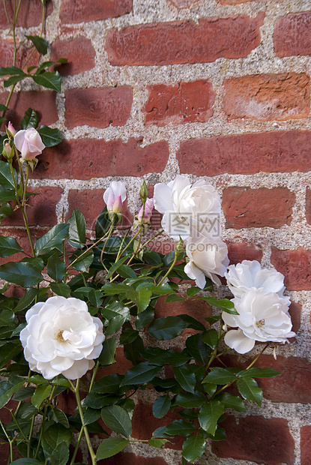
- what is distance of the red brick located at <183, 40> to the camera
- 29.8 inches.
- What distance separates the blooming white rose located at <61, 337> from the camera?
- 24.0 inches.
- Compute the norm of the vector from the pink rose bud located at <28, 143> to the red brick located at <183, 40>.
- 10.7 inches.
